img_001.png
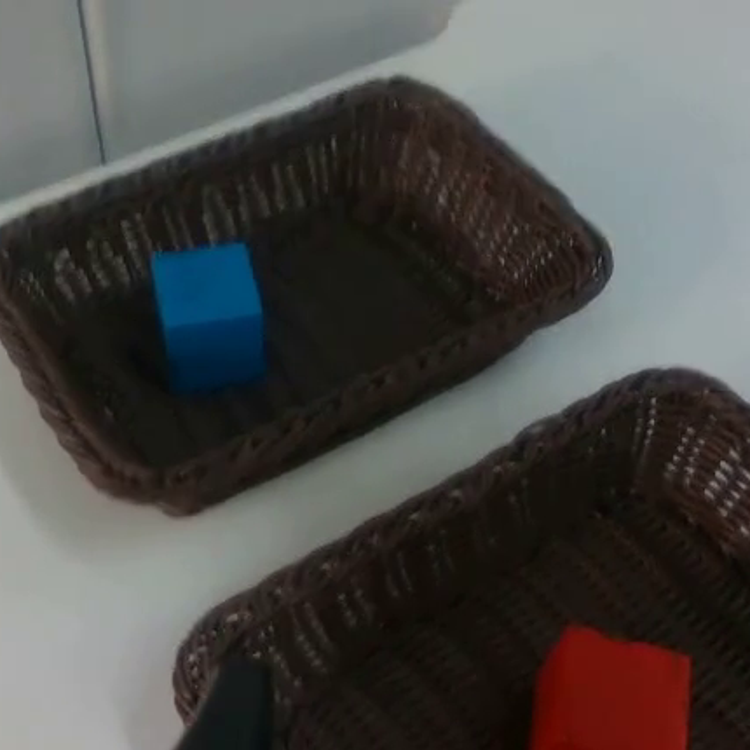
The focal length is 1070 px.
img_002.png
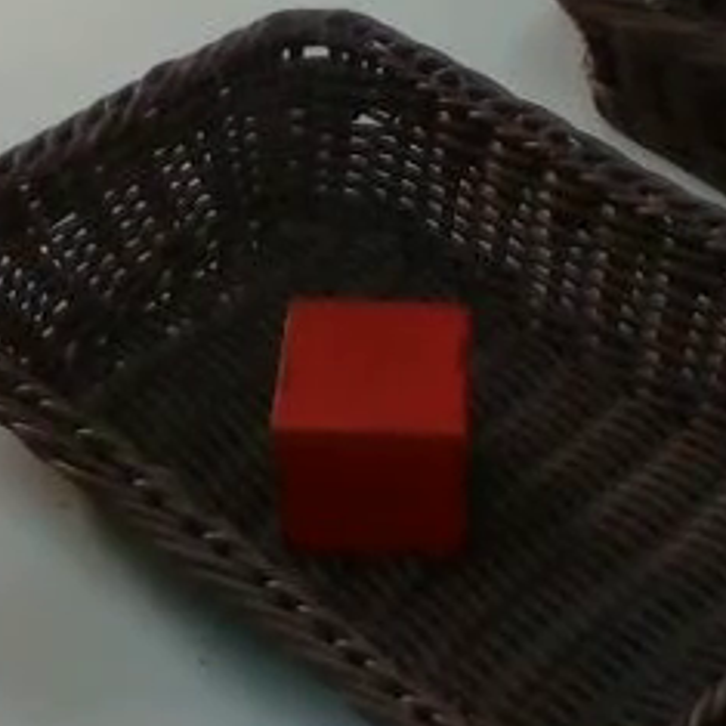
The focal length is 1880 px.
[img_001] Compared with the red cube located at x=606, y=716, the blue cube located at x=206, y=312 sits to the left in the photo.
